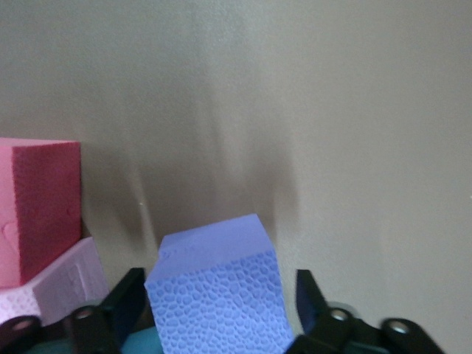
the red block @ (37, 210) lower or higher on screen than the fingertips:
higher
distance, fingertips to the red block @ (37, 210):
4.0 inches
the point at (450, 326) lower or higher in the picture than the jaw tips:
lower
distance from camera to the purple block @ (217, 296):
4.8 inches
